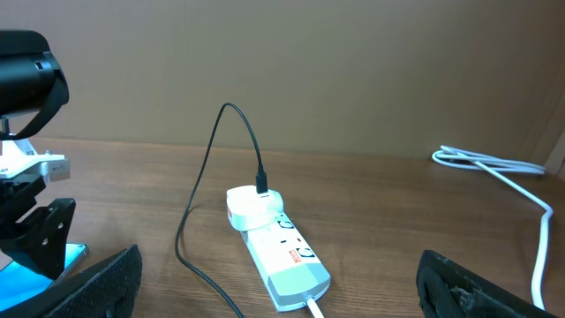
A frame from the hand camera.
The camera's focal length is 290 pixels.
finger-to-phone gap ... 33.9 cm
